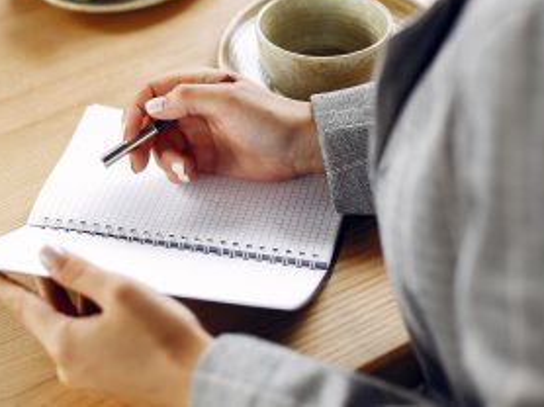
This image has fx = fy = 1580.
Query: Distance from the beige mug located at 321,40 to the spiral notebook located at 177,227 in cm? Return JSON.
Result: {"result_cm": 19.3}
